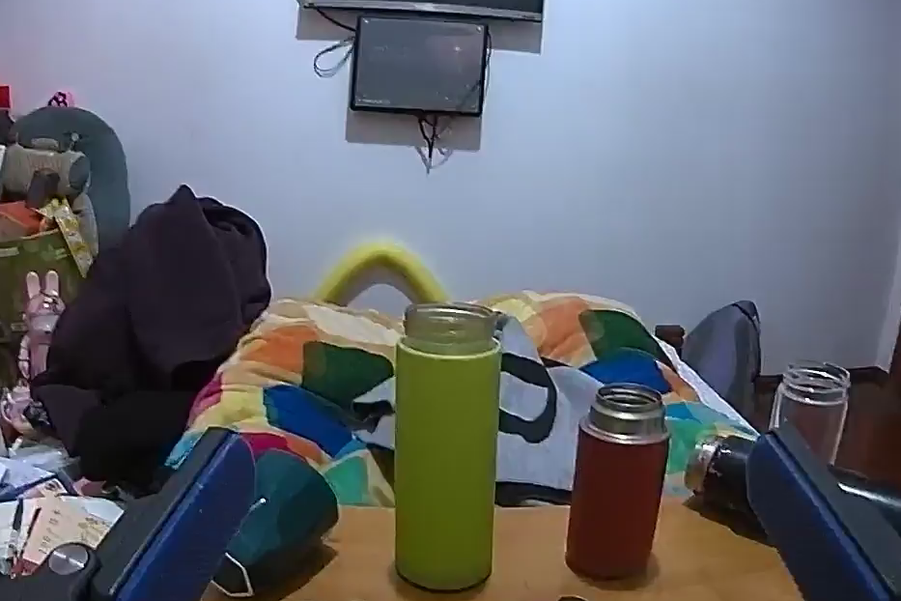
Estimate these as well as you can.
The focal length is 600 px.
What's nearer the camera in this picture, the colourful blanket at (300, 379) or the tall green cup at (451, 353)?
The tall green cup sits closer.

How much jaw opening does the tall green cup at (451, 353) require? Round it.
Maybe 6 cm.

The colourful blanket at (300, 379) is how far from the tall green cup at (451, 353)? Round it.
It comes to 60 cm.

